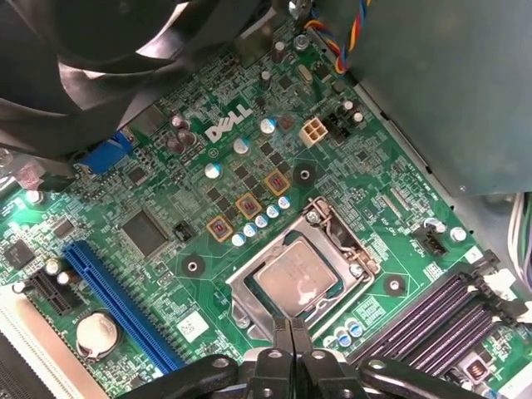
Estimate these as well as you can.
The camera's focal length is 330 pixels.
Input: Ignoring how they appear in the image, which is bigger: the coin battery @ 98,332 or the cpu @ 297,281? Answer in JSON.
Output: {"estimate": "cpu"}
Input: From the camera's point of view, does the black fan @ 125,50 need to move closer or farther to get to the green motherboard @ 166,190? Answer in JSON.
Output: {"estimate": "farther"}
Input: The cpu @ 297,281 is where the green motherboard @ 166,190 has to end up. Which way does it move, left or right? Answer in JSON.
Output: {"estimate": "right"}
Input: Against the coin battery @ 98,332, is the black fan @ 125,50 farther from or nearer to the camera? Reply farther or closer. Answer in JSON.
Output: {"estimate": "closer"}
